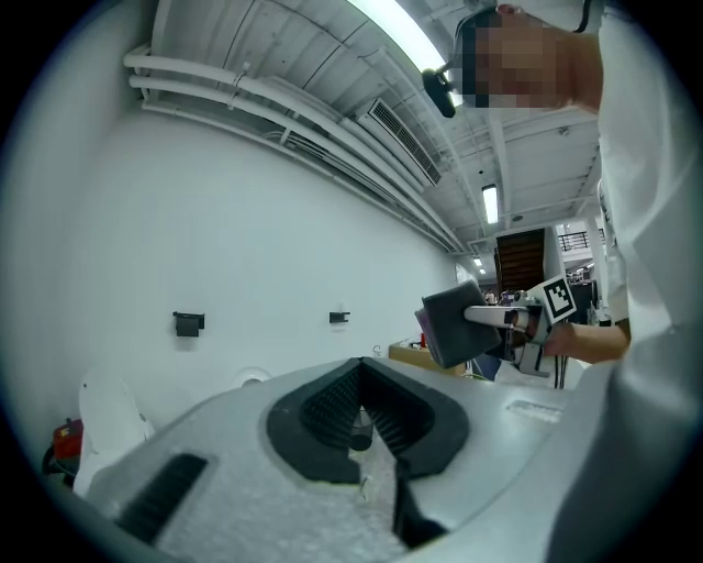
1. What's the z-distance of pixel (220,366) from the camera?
About 0.81 m
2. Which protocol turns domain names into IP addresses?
DNS
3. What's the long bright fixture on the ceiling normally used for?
It's used to light up the room.
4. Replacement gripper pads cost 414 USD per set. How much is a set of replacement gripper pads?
414 USD
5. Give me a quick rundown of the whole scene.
It's a fisheye view of an indoor space with plain white walls and exposed pipes along the ceiling. A person in a white top, face pixelated, is on the right with a handheld gripper that's holding a dark, flat-sided object. Part of a grey device with black ridged jaws fills the foreground.
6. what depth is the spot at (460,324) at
About 0.24 m
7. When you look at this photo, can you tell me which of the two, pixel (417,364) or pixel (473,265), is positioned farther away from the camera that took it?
Pixel (473,265)
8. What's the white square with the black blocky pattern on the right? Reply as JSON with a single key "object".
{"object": "fiducial marker"}
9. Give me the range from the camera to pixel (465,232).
About 3.35 m
